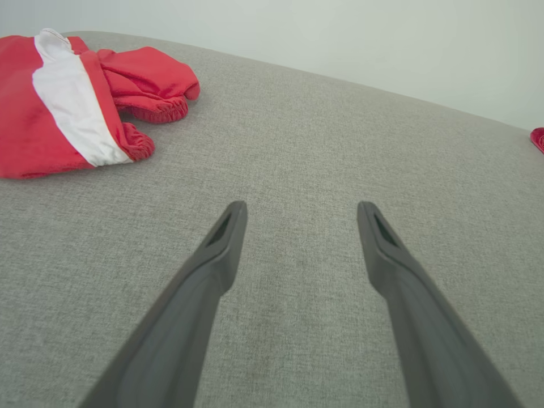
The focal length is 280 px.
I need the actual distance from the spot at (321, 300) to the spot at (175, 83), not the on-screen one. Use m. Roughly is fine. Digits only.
0.22
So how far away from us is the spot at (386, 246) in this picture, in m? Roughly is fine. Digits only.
0.08
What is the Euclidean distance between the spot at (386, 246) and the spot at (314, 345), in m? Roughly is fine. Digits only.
0.12
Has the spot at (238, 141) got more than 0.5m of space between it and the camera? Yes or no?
no
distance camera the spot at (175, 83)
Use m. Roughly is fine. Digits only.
0.25
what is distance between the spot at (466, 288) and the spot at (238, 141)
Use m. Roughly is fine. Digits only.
0.22
